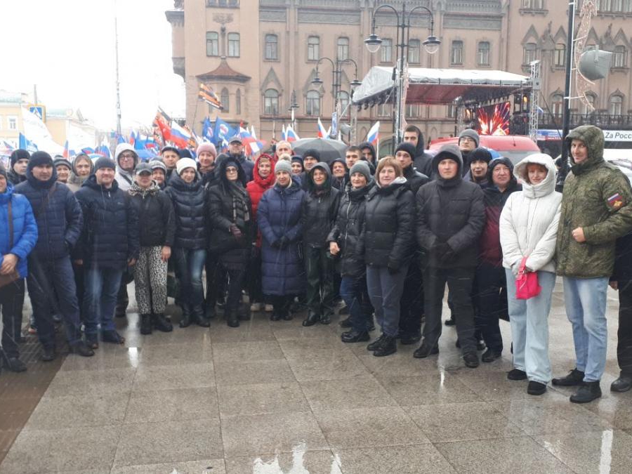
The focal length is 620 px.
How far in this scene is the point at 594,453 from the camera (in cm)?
393

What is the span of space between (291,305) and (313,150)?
2081 millimetres

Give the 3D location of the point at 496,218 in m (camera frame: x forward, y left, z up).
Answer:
(5.71, -1.66, 0.17)

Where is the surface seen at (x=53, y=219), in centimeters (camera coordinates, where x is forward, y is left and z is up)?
(589, 253, 17)

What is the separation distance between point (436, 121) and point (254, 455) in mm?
46525

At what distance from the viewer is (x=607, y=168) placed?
15.4ft

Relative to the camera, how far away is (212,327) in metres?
7.16

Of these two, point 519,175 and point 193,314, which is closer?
point 519,175

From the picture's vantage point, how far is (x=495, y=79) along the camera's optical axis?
80.2ft

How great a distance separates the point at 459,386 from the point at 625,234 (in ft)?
5.77

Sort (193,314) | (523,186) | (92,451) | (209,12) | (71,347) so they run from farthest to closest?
1. (209,12)
2. (193,314)
3. (71,347)
4. (523,186)
5. (92,451)

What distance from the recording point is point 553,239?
490 cm

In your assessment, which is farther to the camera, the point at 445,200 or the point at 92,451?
the point at 445,200

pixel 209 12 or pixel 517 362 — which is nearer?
pixel 517 362

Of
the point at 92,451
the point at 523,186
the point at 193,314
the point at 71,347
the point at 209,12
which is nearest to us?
the point at 92,451

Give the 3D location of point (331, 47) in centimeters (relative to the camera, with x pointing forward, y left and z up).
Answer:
(4791, -116, 1469)

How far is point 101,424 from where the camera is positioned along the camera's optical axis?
4400 millimetres

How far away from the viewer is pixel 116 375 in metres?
5.47

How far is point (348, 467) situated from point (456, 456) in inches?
27.2

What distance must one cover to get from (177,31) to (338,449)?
4922 centimetres

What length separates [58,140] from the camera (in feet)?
238

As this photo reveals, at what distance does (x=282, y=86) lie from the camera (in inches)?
1884

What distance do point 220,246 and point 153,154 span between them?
7889mm
